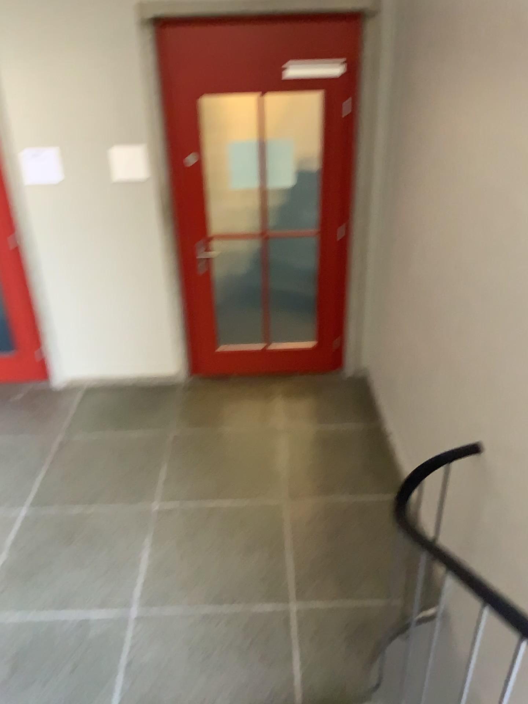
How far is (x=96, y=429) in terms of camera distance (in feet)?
12.9

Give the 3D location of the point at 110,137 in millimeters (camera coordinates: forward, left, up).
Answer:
(3586, 953, 1305)

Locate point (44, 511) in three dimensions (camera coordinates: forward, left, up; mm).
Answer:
(3240, 1227, -896)

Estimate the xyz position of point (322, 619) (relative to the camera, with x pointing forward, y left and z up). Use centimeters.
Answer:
(260, -25, -120)

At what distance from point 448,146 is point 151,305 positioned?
2.40 meters

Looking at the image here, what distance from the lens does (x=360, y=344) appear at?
4.22 metres

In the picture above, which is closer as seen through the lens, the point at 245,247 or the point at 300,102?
the point at 300,102

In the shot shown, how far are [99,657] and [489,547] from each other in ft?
5.45

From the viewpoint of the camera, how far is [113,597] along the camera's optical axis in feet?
8.97

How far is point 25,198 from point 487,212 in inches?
116

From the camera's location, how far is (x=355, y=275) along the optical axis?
13.5 feet

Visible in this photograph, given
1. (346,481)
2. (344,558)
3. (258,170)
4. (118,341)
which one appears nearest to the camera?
(344,558)

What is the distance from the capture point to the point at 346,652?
2461 mm

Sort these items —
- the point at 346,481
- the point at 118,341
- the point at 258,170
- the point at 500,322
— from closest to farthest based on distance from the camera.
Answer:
the point at 500,322 < the point at 346,481 < the point at 258,170 < the point at 118,341

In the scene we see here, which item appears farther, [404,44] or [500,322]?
[404,44]

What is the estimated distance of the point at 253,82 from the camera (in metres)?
3.53

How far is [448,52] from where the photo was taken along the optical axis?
2359 mm

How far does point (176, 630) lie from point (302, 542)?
766 millimetres

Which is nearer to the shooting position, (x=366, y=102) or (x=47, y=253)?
(x=366, y=102)

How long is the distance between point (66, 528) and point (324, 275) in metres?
2.30

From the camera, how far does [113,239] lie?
12.8 ft

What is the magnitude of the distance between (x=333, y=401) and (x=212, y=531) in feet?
4.80

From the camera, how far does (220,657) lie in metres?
2.46
